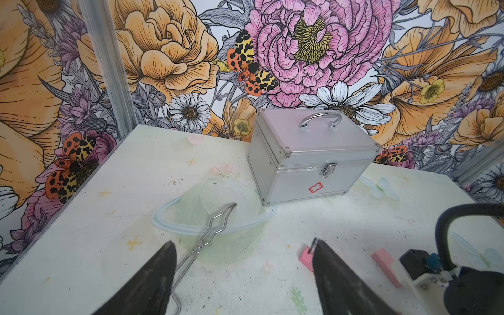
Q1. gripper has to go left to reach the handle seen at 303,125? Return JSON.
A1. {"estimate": false}

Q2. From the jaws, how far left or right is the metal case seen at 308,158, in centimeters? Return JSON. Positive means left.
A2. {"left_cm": -12.8}

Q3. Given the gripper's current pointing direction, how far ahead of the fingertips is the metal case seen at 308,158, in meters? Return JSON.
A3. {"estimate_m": 0.243}

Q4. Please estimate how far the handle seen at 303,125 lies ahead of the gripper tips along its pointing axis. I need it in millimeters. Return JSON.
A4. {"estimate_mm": 312}

